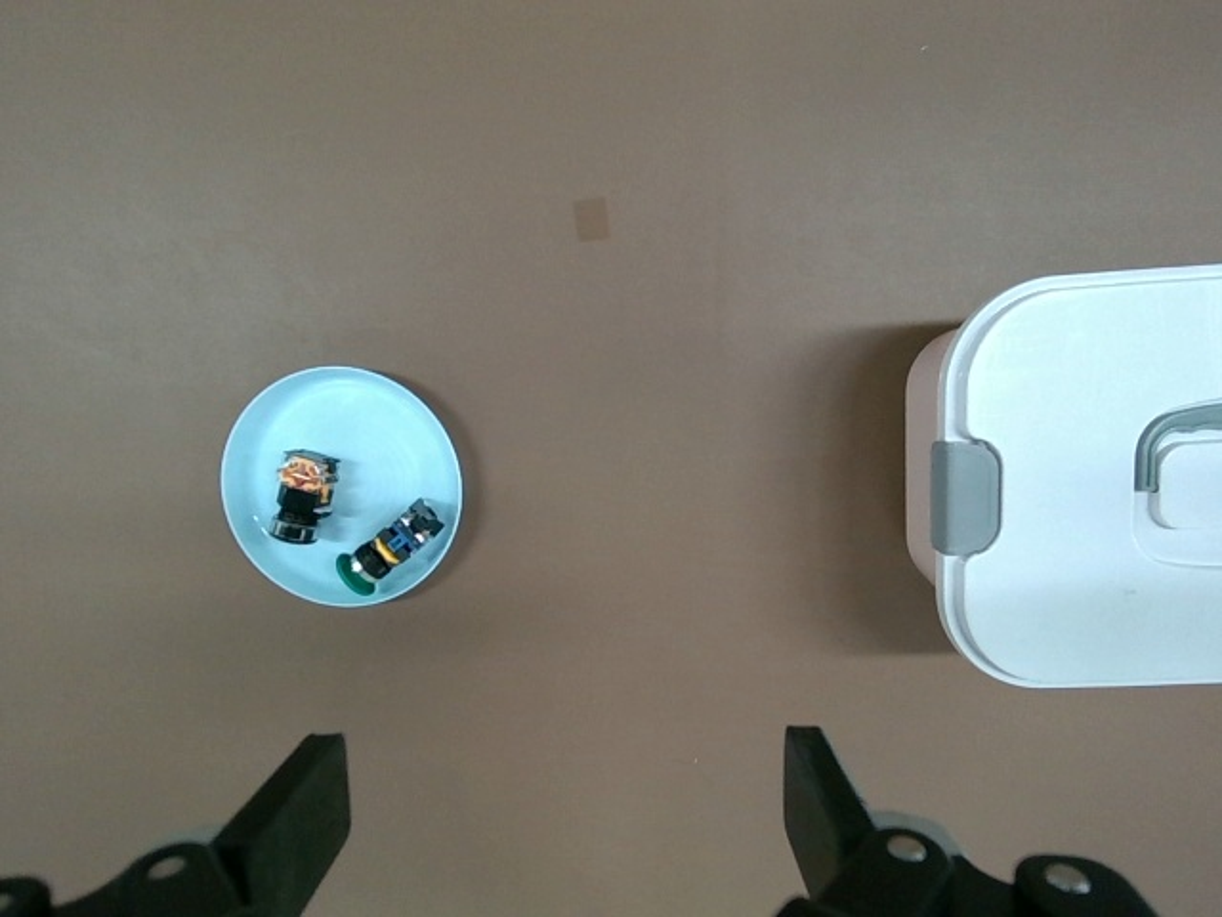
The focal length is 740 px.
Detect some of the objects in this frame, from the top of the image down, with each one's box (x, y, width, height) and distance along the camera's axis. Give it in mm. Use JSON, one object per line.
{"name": "white storage box", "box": [907, 266, 315, 420], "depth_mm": 403}
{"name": "light blue plate", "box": [220, 367, 242, 241], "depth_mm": 569}
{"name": "small toy figure", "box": [269, 449, 71, 95], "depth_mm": 544}
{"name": "small toy figure", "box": [336, 499, 107, 97], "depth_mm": 543}

